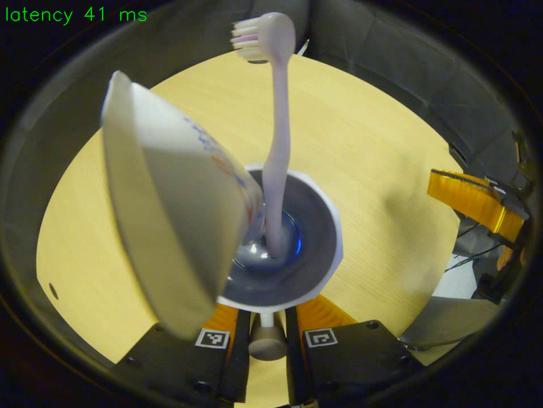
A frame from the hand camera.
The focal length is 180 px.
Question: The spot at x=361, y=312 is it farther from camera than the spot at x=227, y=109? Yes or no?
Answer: No

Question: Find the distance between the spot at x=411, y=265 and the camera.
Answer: Roughly 22.9 centimetres

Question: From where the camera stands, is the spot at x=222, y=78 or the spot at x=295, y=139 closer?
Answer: The spot at x=295, y=139

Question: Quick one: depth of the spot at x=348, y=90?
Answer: Roughly 32.3 centimetres

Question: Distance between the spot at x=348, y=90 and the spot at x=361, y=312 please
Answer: Roughly 51.5 centimetres

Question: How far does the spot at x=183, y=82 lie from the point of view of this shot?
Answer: Roughly 31.6 centimetres

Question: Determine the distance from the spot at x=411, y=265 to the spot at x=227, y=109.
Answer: Roughly 46.2 centimetres

